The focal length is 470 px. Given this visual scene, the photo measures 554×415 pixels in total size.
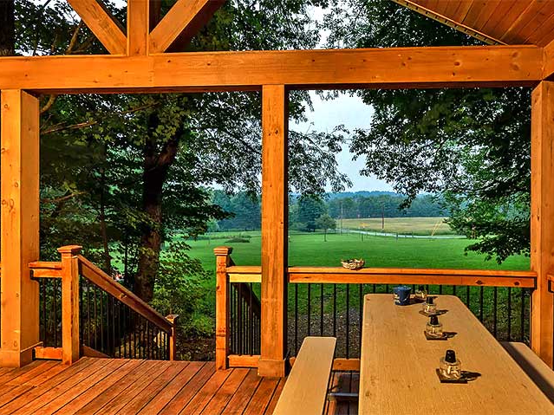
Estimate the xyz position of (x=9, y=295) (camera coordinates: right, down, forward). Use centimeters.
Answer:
(-217, 72, 386)

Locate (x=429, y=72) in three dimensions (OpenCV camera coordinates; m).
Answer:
(1.13, -1.00, 3.46)

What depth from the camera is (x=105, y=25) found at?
3722 millimetres

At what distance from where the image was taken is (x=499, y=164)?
7171mm

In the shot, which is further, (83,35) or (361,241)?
(361,241)

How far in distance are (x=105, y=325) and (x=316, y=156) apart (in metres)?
4.95

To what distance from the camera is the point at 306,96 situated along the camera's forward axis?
9.33m

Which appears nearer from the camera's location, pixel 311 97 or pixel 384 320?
pixel 384 320

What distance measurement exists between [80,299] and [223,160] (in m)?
5.43

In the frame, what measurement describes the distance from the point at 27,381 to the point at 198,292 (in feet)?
18.2

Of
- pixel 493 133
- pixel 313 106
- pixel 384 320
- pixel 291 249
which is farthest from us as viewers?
pixel 291 249

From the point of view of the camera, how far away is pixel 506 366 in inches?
77.0

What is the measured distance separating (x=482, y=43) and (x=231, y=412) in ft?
21.0

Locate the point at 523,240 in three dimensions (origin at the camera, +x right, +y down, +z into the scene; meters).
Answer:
(3.85, 0.51, 7.27)

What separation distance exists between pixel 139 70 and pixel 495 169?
6.09 meters

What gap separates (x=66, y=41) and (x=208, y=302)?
18.7ft

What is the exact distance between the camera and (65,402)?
3166 millimetres

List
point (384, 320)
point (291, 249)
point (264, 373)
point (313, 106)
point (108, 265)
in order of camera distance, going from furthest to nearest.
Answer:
point (291, 249) → point (313, 106) → point (108, 265) → point (264, 373) → point (384, 320)

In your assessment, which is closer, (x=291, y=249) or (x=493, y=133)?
(x=493, y=133)

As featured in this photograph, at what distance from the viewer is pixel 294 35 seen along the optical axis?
341 inches

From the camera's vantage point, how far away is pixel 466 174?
8.36 meters

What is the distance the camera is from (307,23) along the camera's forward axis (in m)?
8.82

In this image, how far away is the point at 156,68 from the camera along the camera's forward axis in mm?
3683
